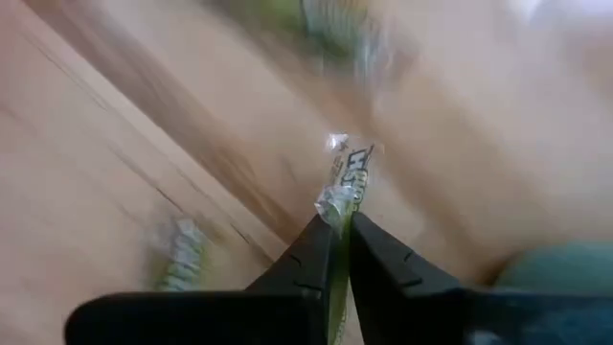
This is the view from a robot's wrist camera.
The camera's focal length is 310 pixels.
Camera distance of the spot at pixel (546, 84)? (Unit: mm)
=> 129
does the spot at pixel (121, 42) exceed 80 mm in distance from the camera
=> yes
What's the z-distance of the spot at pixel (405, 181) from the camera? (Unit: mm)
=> 128
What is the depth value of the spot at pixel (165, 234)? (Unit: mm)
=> 121
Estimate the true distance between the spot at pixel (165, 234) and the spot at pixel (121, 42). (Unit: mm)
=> 74
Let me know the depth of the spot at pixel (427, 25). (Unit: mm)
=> 123
